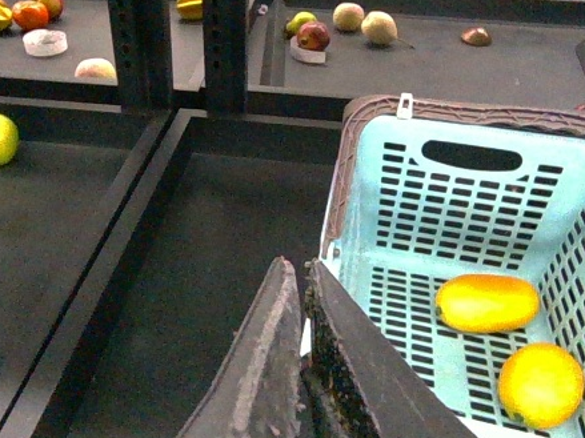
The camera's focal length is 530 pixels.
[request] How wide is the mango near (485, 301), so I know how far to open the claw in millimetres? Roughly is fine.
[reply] 61
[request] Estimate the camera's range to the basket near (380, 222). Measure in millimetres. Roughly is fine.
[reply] 657
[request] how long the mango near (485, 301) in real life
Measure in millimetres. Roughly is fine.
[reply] 106
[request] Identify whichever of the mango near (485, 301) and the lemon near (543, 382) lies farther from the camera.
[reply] mango
